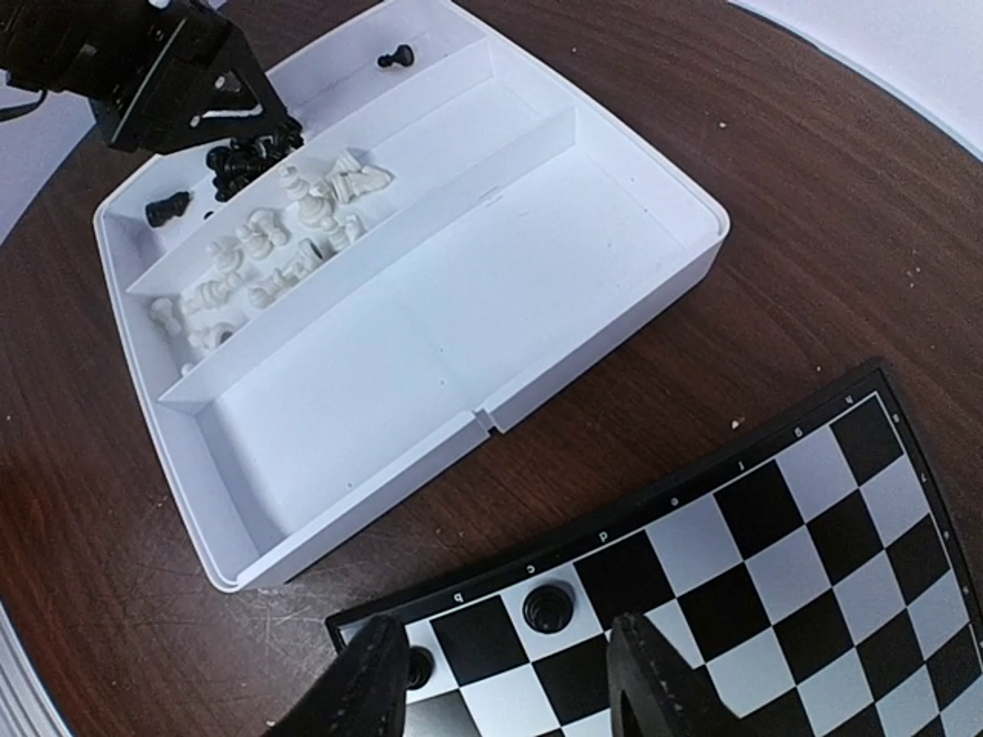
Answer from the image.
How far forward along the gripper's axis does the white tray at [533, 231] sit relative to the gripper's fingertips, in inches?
The white tray at [533, 231]: 7.9 inches.
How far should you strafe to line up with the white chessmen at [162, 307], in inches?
About 7.9 inches left.
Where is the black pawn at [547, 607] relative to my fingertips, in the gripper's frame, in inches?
It's 0.7 inches right, 2.9 inches down and 2.8 inches forward.
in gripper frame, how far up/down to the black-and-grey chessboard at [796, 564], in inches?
It's 2.4 inches down.
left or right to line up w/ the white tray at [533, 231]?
Right, judging by the image.
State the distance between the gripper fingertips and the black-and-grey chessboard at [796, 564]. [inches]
About 6.0 inches.
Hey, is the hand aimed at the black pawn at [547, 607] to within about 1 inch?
No.
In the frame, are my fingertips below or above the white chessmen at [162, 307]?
The fingertips appear below the white chessmen at [162, 307] in the frame.
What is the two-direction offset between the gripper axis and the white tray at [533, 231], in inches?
Shift 0.6 inches right and 1.8 inches up.
